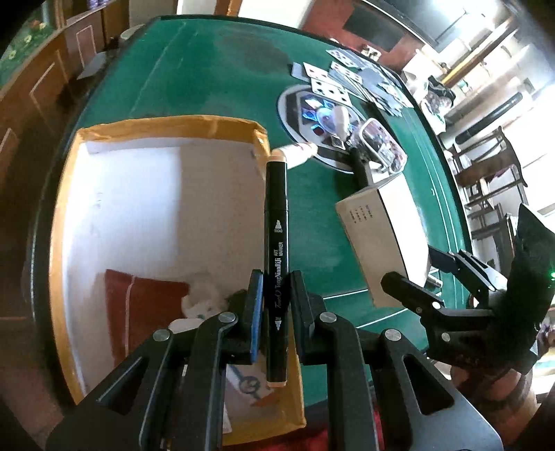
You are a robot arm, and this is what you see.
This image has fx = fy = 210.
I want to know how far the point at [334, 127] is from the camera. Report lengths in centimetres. I'd estimate 30.8 centimetres.
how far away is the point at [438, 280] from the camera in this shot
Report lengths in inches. Approximately 11.3 inches.
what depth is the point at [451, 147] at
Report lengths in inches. The camera is 49.8 inches from the point at [451, 147].
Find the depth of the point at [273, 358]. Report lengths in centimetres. Looks like 10.7 centimetres.
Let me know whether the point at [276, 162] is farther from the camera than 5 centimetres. yes
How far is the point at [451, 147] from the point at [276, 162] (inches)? My estimate is 78.1 inches.
